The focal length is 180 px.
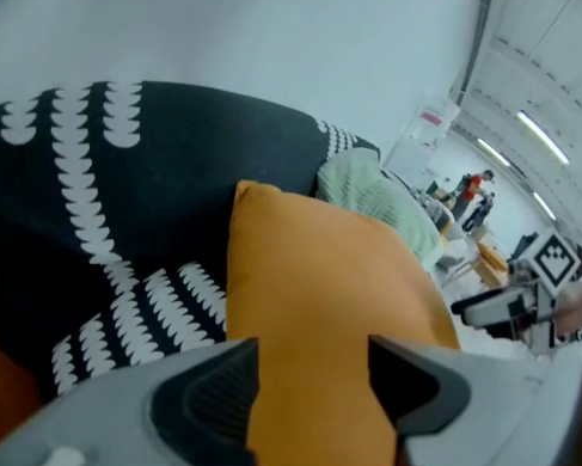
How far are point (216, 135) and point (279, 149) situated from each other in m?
0.151

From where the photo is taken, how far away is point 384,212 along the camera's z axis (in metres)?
0.475

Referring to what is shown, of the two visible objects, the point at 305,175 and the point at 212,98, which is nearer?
the point at 212,98

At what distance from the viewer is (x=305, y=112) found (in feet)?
1.480

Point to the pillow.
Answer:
[324, 306]

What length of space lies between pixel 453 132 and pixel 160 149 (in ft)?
25.080

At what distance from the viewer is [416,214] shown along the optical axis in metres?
0.488

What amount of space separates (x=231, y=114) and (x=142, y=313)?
1.201 feet

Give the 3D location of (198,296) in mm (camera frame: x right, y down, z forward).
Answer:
(-159, 106, 281)

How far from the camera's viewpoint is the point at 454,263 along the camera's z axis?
154.2 centimetres

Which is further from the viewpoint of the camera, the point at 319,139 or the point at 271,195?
the point at 319,139

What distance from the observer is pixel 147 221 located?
233mm

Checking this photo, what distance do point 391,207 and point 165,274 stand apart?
0.570m

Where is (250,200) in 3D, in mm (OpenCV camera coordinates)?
(-62, -51, 275)

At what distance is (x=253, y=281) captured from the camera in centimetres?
16.7

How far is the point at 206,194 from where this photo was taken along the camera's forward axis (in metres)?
0.296

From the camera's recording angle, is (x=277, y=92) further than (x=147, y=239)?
Yes

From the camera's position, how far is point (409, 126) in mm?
1246
